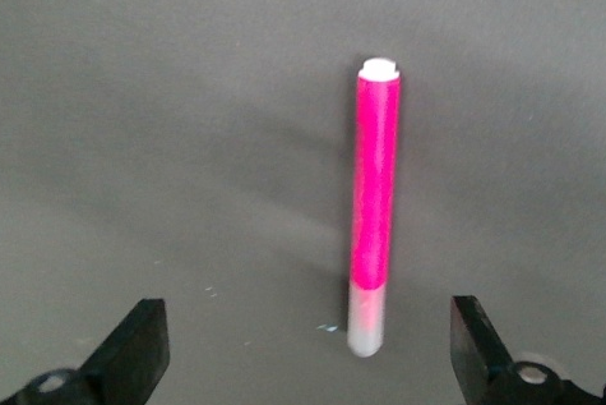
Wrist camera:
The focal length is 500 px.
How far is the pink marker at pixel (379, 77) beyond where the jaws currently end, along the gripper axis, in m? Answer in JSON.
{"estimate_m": 0.025}
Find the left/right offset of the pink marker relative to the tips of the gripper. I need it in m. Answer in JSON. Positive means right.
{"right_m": 0.024}
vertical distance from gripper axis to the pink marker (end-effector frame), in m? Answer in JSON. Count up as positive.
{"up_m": 0.085}
